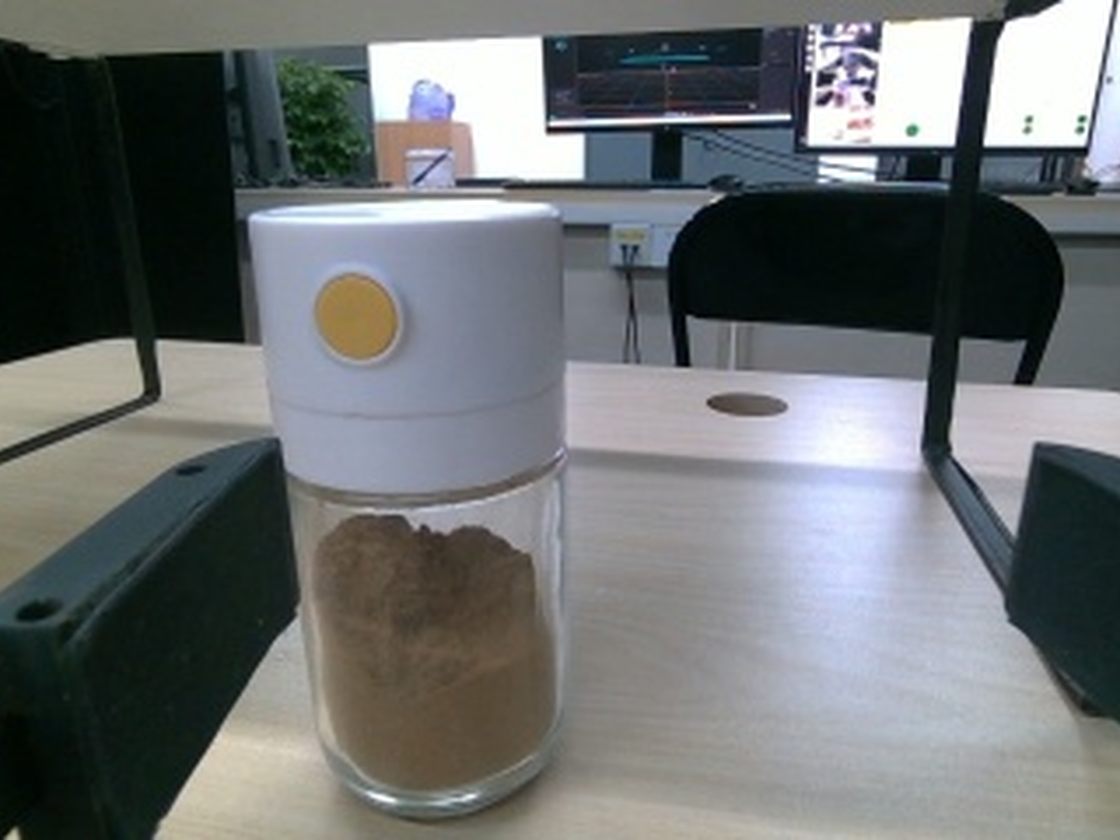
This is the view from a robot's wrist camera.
### Distance of the white-lidded jar near (407, 288) from the lens in inches? Leave out the unit.
4.9

### To grasp the yellow button, what opening width is needed in inches? Leave out the unit.
0.5

### What depth does the camera see the yellow button at in inches? Leave out the unit.
4.9

